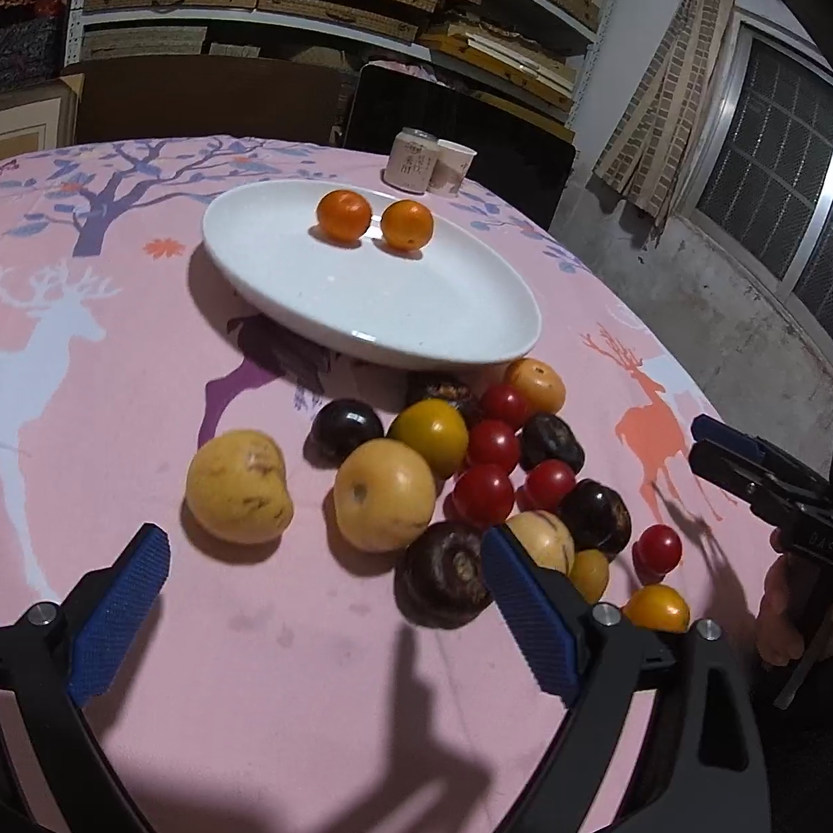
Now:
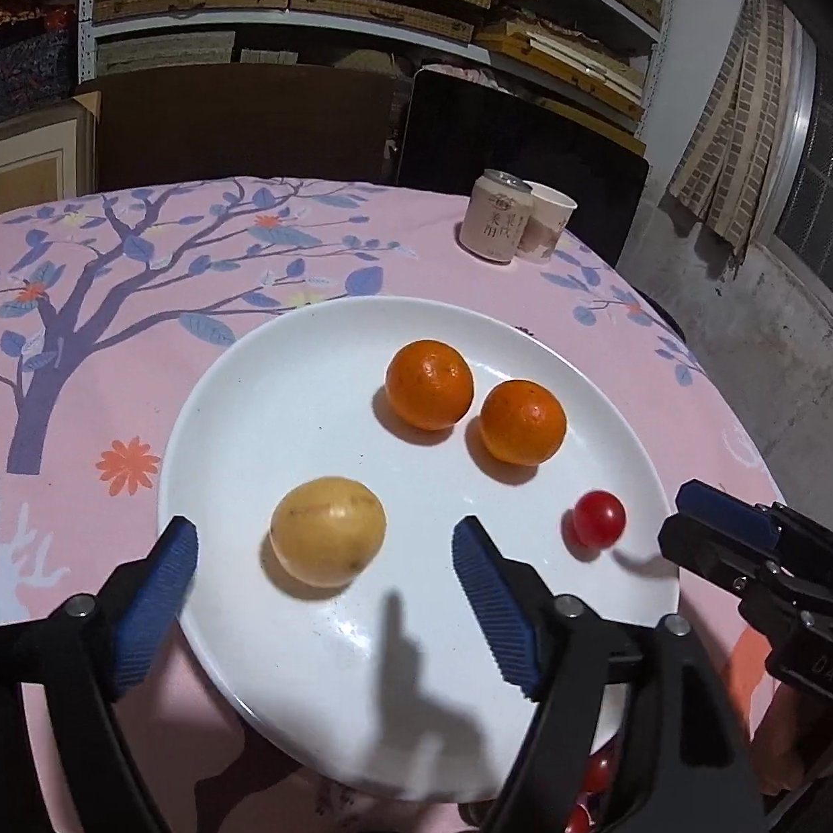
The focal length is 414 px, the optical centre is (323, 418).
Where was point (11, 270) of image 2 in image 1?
[48, 179]
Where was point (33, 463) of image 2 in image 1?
[94, 251]
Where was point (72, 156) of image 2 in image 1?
[54, 131]
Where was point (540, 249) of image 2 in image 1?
[447, 186]
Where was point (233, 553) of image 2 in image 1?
[238, 267]
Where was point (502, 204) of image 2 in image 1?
[414, 149]
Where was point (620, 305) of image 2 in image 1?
[514, 226]
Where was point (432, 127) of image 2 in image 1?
[374, 114]
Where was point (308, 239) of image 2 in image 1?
[272, 169]
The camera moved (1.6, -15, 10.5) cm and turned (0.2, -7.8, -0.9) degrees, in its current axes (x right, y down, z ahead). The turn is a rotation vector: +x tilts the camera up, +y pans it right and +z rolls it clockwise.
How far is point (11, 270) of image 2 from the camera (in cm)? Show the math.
Match in image 1: (48, 179)
Lens distortion: too large to triangulate
Estimated depth ≈ 28.2 cm
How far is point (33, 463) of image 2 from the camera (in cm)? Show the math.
Match in image 1: (94, 251)
Lens distortion: too large to triangulate
Estimated depth ≈ 17.4 cm
